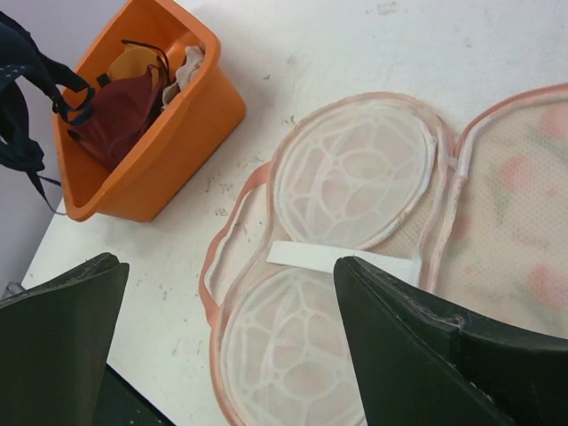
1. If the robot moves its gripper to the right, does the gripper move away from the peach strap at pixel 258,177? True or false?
False
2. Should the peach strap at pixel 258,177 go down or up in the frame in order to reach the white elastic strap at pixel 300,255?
down
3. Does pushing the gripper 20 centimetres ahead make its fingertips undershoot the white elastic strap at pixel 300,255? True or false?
False
